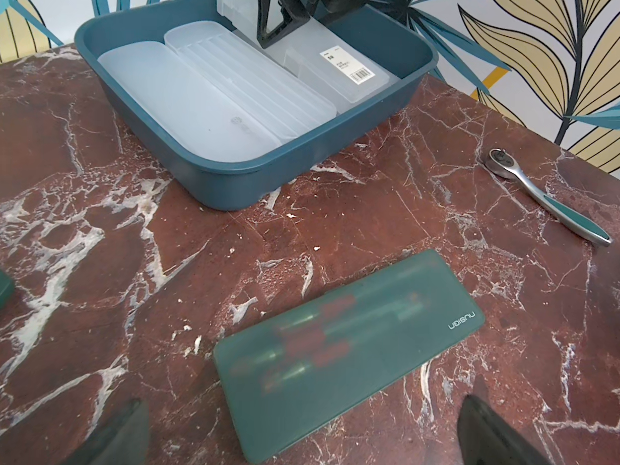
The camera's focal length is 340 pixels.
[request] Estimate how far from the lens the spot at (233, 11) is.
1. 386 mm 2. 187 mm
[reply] 1. 386 mm
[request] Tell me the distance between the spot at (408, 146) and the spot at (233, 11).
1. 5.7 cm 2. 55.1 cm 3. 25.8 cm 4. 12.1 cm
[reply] 3. 25.8 cm
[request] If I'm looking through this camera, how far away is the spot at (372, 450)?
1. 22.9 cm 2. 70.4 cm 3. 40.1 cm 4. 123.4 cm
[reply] 1. 22.9 cm
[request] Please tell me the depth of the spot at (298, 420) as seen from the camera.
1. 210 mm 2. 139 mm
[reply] 1. 210 mm
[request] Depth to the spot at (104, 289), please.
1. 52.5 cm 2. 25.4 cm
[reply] 2. 25.4 cm
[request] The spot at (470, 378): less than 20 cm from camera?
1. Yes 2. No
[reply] 2. No
